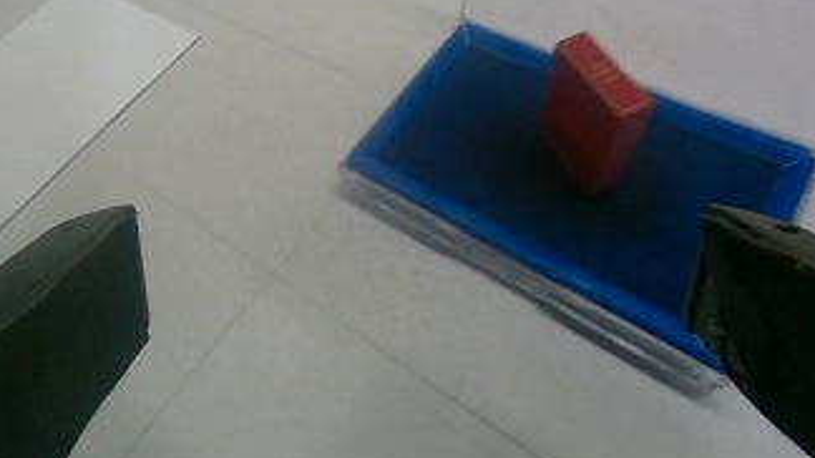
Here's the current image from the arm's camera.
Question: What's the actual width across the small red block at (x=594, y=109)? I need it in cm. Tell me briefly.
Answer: The small red block at (x=594, y=109) has a width of 3.4cm.

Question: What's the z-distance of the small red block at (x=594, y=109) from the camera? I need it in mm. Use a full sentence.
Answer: Along the camera's viewing axis, the small red block at (x=594, y=109) is 154mm out.

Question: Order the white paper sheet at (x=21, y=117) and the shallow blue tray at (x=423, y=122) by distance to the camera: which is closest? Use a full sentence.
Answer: Weighing the white paper sheet at (x=21, y=117) against the shallow blue tray at (x=423, y=122) for camera distance, the nearer is the shallow blue tray.

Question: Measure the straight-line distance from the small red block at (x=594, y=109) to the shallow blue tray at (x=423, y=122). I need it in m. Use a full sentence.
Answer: The distance of the small red block at (x=594, y=109) from the shallow blue tray at (x=423, y=122) is about 0.067m.

